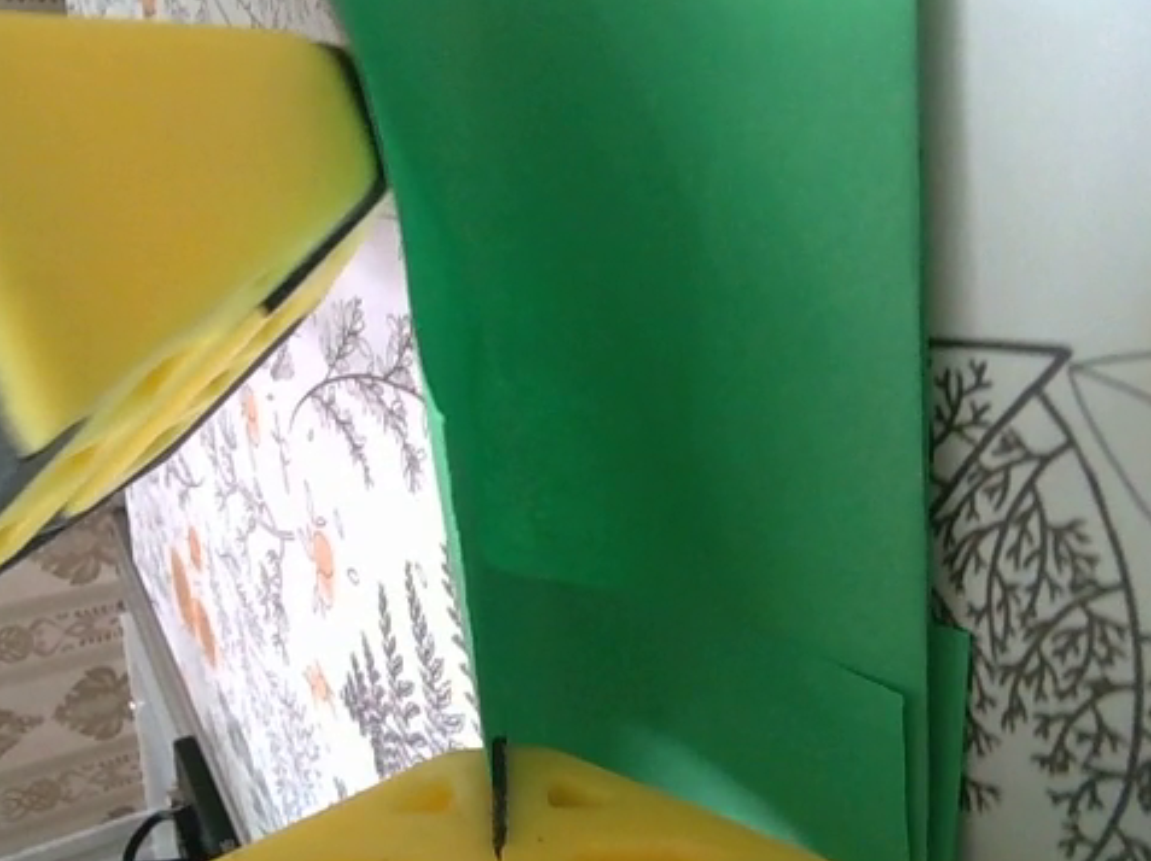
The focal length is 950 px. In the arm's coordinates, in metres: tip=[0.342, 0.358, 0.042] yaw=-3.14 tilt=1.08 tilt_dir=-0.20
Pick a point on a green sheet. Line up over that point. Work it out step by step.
Green sheet: at (638, 66)
Going straight down, the gripper lands at: (682, 726)
Gap right in the picture: about -0.005 m
Gap up in the picture: about 0.069 m
Picture right, in the arm's axes = (cos(yaw), sin(yaw)) = (cos(-3.14), sin(-3.14)) = (-1.000, -0.002)
Picture up, in the arm's axes = (-sin(yaw), cos(yaw)) = (0.002, -1.000)
Move = gap right * picture right + gap up * picture up = -0.005 * (-1.000, -0.002) + 0.069 * (0.002, -1.000) = (0.005, -0.069) m
Goal = tip + move = (0.342, 0.358) + (0.005, -0.069) = (0.347, 0.289) m
Length of the move = sqrt(0.005^2 + (-0.069)^2) = 0.069 m
Already lined up (within 0.02 m)? 0.069 >= 0.02, so no
